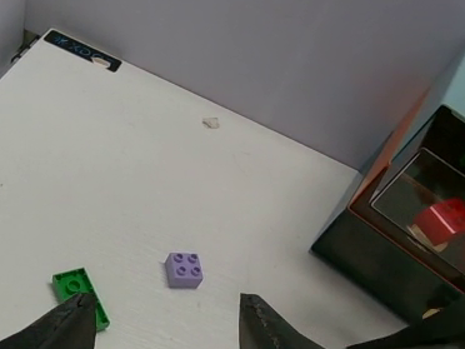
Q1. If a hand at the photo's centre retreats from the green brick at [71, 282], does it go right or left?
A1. right

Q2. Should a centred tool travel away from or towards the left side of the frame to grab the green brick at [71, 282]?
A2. towards

